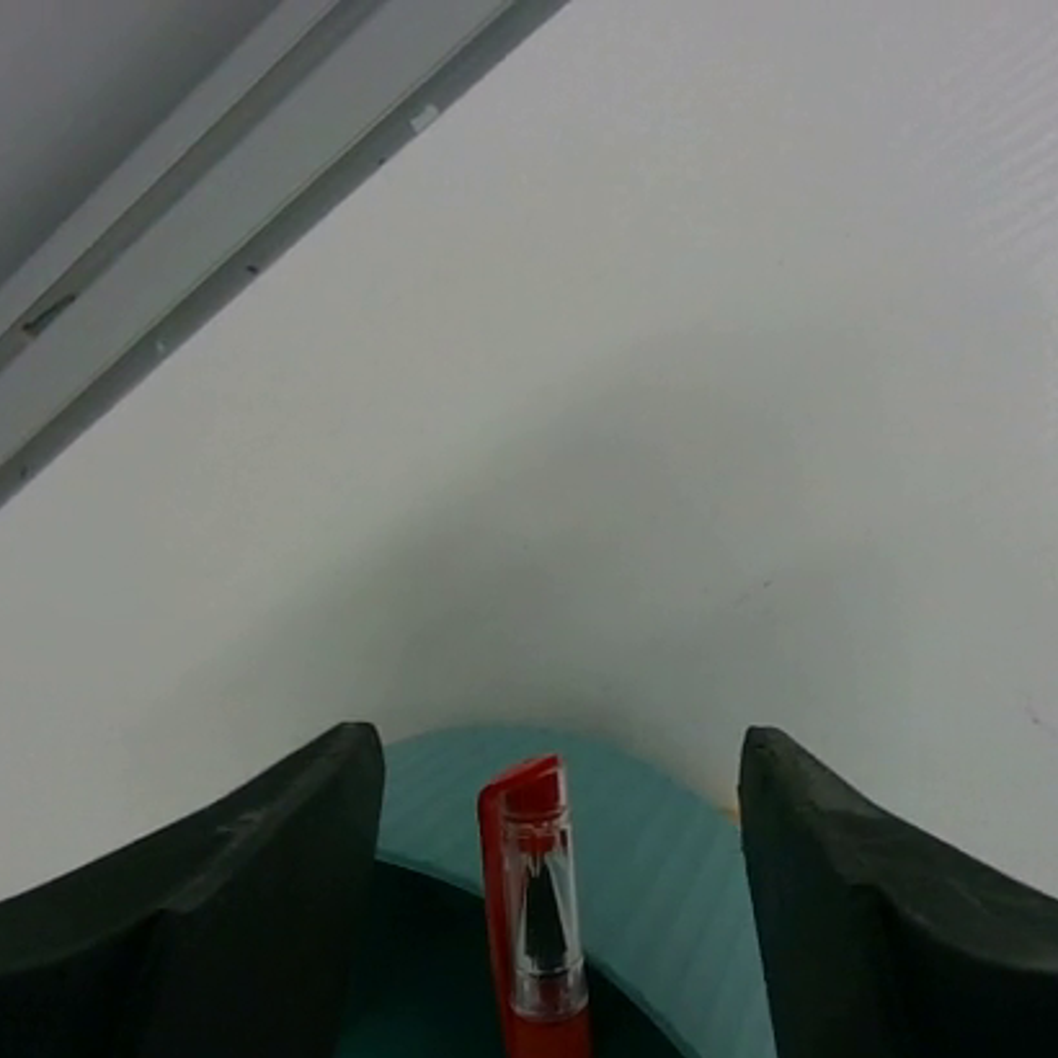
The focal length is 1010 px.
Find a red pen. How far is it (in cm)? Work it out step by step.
Location: (527, 858)
Opposite edges: (498, 1003), (587, 994)
Apparent size = sqrt((587 - 498)^2 + (1003 - 994)^2) = 89 px
Real size: about 1.2 cm
Distance from the camera = focal length * real size / apparent size = 1010 * 1.2 / 89 = 13.6 cm
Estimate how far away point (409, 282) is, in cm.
23.3
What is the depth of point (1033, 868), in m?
0.212
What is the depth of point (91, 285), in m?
0.282
